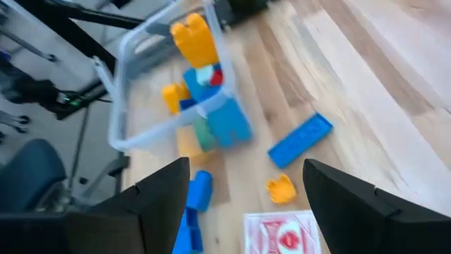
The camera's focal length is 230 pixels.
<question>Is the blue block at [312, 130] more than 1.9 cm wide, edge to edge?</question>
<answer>yes</answer>
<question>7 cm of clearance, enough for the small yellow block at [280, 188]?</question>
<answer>yes</answer>
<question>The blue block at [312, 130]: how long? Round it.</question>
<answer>approx. 10 cm</answer>
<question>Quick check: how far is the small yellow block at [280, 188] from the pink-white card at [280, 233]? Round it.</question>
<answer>approx. 6 cm</answer>
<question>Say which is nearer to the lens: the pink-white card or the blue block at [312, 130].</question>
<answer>the pink-white card</answer>
